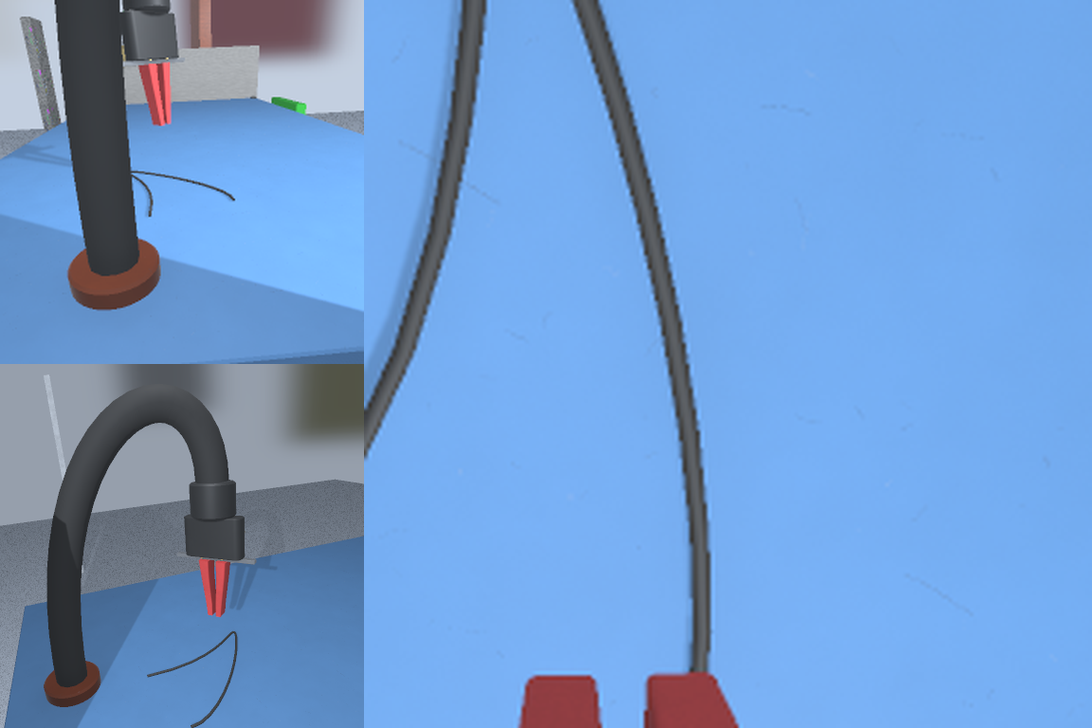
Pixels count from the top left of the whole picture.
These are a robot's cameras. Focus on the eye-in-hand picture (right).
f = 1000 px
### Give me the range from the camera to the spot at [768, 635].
24.6cm.

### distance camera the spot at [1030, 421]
24.0cm.

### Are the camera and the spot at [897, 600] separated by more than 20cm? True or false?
True.

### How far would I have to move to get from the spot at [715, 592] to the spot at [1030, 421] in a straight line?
8.1cm.

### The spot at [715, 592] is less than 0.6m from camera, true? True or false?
True.

